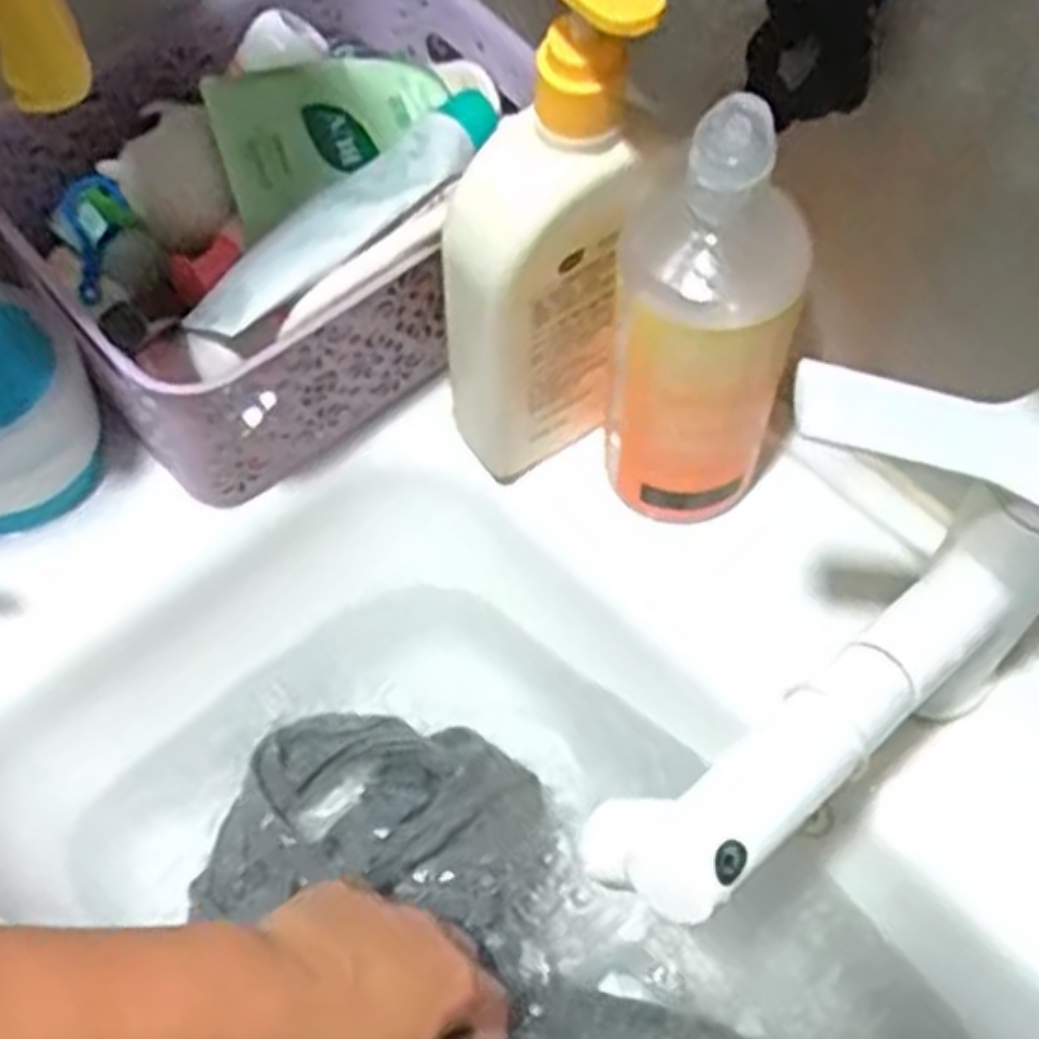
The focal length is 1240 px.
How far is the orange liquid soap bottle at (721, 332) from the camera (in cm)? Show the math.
Endpoints: (726, 95), (699, 522)
True span ≈ 16.5 cm
Span in pixels = √((726 − 699)² + (522 − 95)²) = 428 px
Distance from the camera = focal length × true span ÷ span in pixels = 1240 × 16.5 ÷ 428 = 47.8 cm
